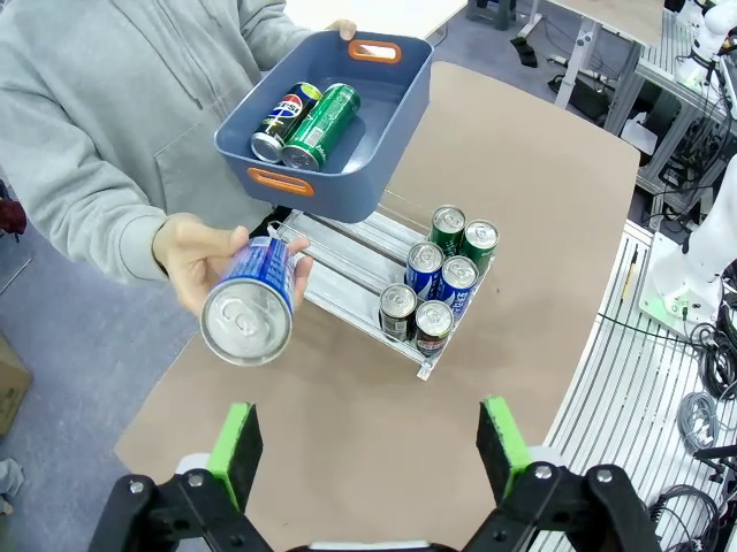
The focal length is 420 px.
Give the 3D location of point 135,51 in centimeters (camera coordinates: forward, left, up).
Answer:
(44.2, 32.2, 31.3)

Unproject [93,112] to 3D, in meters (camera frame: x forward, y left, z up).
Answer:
(0.437, 0.371, 0.225)

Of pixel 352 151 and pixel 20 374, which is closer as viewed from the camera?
pixel 352 151

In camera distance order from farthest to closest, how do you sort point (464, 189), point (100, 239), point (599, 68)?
point (599, 68)
point (464, 189)
point (100, 239)

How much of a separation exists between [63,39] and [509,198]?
0.816 meters

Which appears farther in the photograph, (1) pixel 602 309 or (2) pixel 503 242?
(1) pixel 602 309

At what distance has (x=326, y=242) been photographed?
0.755m

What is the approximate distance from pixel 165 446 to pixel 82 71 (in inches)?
23.12

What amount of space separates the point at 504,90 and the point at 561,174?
29.8 centimetres

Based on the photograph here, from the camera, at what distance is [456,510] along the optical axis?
549mm

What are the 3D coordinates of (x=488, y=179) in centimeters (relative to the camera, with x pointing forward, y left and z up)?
(81.6, -24.5, 20.6)

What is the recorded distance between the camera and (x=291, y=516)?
551 millimetres

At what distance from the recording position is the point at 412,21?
111.4 centimetres

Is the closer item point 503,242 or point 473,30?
point 503,242

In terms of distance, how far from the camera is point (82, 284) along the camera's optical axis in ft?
5.777

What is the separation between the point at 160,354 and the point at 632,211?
7.603 ft

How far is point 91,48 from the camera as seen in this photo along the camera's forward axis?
1.292 ft

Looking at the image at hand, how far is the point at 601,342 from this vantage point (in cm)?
79.3

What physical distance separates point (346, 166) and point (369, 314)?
0.854ft

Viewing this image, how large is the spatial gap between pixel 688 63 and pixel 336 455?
1.857 m

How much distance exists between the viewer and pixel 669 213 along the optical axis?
1.725 metres

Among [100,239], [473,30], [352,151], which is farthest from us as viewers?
[473,30]

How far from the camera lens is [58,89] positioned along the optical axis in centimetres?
38.3
